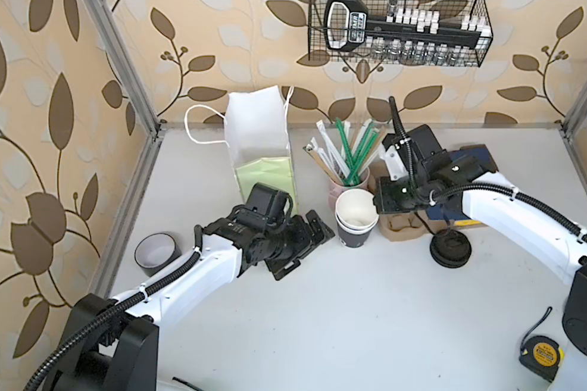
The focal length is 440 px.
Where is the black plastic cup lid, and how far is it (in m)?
(449, 248), 0.963 m
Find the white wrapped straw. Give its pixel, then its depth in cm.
(336, 153), 98.0 cm
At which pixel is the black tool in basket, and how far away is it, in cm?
(348, 27), 86.1 cm
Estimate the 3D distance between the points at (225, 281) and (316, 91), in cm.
69.3
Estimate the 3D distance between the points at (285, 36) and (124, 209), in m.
0.60
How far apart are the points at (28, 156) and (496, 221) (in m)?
0.79
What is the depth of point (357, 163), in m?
0.98
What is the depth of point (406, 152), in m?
0.70
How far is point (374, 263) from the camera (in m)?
0.97
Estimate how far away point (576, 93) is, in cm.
117.3
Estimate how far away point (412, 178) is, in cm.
73.2
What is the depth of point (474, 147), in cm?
112.6
